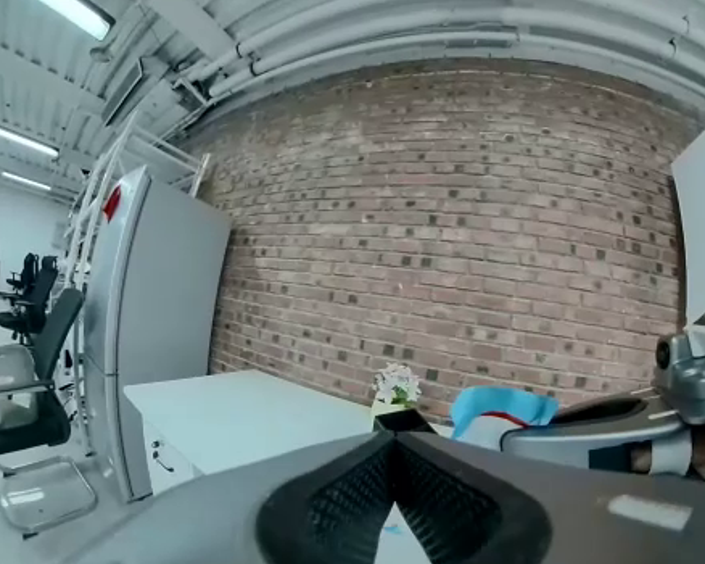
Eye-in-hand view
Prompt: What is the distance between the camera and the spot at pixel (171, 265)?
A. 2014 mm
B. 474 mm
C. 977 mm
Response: C

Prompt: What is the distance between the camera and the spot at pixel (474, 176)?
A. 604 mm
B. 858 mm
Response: B

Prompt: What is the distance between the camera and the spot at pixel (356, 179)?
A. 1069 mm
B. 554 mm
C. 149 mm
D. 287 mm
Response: A

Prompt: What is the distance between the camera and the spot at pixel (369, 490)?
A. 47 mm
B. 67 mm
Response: B

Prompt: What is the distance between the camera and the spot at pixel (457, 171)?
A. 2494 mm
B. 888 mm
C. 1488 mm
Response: B

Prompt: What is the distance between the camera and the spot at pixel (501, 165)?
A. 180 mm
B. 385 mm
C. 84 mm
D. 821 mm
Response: D

